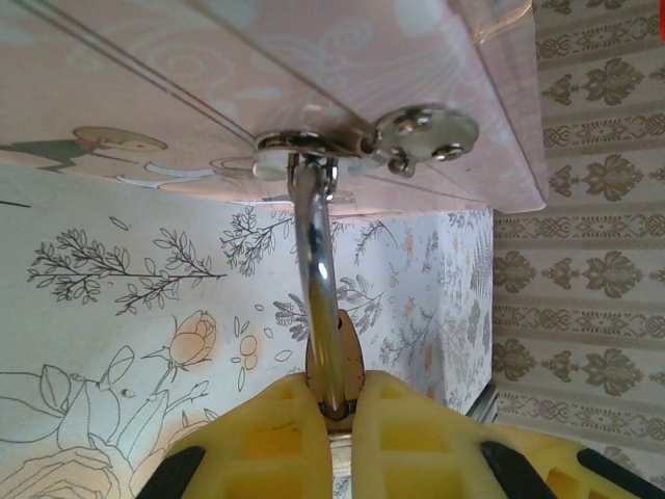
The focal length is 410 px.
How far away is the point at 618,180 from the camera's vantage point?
578 millimetres

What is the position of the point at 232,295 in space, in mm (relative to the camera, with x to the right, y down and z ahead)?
(-37, 16, 144)

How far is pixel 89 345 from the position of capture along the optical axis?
101 millimetres

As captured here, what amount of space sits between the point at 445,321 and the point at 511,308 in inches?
12.15

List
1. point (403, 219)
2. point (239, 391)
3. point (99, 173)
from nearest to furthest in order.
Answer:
1. point (99, 173)
2. point (239, 391)
3. point (403, 219)

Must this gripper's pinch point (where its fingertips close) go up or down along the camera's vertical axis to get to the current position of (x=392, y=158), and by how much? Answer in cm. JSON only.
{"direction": "up", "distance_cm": 5.1}

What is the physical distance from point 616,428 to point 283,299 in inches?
24.54

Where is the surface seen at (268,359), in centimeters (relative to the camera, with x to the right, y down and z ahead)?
(-2.7, 4.4, 16.2)

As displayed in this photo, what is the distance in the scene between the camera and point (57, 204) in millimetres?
95

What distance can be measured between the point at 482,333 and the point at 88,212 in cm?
53.3

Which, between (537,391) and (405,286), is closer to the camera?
(405,286)

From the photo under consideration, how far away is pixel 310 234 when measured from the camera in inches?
2.77

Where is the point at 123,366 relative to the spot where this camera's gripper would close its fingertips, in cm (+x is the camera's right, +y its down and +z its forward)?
(-6.0, -0.3, 1.5)

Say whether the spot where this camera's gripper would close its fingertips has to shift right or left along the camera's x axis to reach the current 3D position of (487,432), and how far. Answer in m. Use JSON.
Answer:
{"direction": "right", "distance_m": 0.023}

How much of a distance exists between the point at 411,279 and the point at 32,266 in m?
0.249

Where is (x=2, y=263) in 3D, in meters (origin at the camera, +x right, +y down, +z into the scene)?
(-0.071, 0.003, 0.086)

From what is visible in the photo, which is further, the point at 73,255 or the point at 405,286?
the point at 405,286

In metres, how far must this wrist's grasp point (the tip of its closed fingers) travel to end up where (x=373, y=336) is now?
0.155

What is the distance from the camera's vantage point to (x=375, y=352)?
0.818 feet

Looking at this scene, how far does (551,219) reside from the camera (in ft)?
2.032

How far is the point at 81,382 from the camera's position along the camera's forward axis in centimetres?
10.0

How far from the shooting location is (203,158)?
8.4 centimetres

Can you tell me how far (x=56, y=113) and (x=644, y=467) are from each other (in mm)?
749

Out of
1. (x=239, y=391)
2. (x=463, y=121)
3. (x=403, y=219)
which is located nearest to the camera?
(x=463, y=121)

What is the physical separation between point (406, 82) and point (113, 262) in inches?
3.58

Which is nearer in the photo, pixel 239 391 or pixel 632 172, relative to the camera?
pixel 239 391

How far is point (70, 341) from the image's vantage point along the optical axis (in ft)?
0.320
